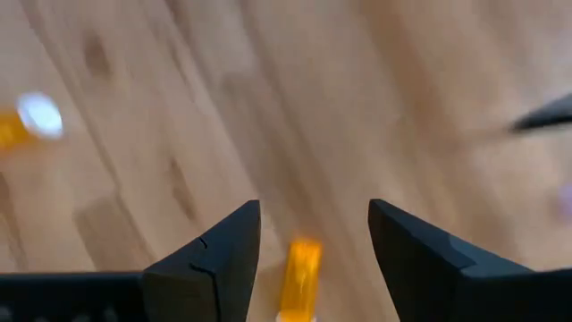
How far is the orange vial at (x=305, y=258) from where the picture was taken in inches? No need to be exact.
Around 8 inches.
Quick one: lateral offset from the jaws to the white cap at (x=38, y=112) in inches? No need to be exact.
Left by 8 inches.
Is the pointing axis of your fingers within 2 inches of the orange vial at (x=305, y=258)? Write 1 for yes and 0 for no.
0
gripper pushed 2 inches where it points... still short of the white cap at (x=38, y=112)? Write 1 for yes and 0 for no.
1
